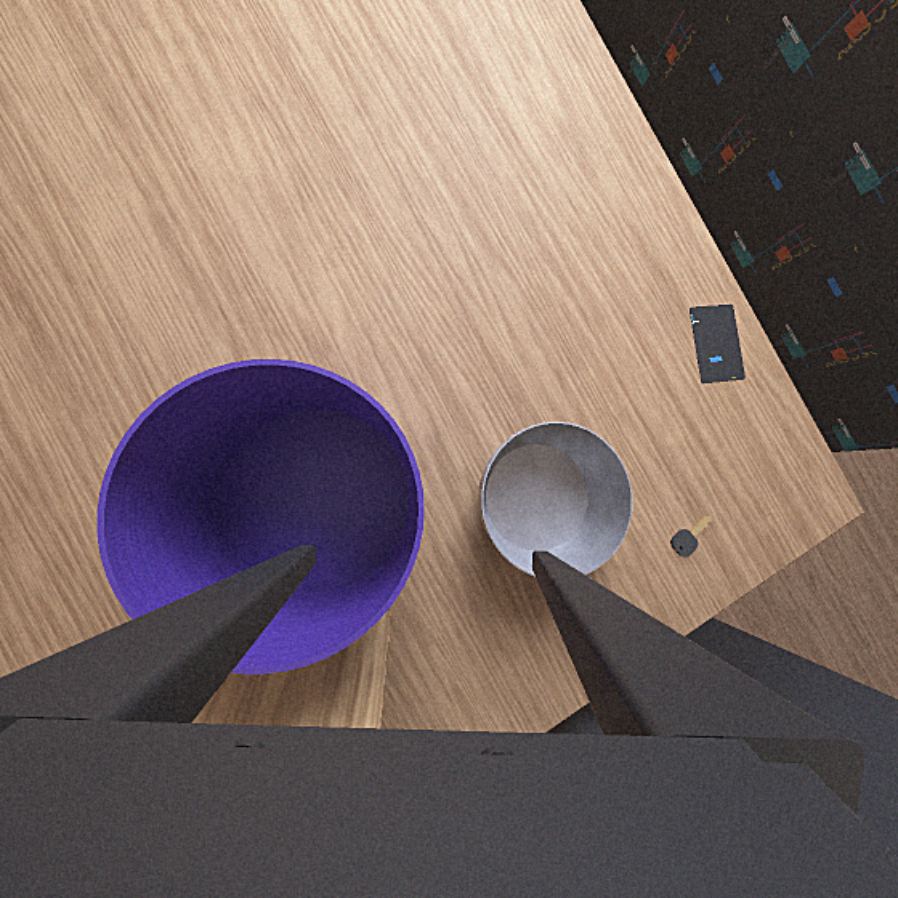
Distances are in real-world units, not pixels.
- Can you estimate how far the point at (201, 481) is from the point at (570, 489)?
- 33 centimetres
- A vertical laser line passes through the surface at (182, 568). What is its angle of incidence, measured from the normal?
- 89 degrees
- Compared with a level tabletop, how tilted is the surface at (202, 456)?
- 89 degrees
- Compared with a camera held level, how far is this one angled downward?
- 82 degrees
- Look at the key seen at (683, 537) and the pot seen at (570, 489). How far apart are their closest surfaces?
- 9 centimetres
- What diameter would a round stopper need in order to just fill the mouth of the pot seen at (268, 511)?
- 17 centimetres
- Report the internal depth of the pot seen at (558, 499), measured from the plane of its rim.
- 5 centimetres
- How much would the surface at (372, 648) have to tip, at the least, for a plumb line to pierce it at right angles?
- 52 degrees
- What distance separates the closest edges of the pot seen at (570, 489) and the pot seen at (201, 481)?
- 5 centimetres
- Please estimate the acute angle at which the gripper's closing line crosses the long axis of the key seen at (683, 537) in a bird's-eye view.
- 42 degrees
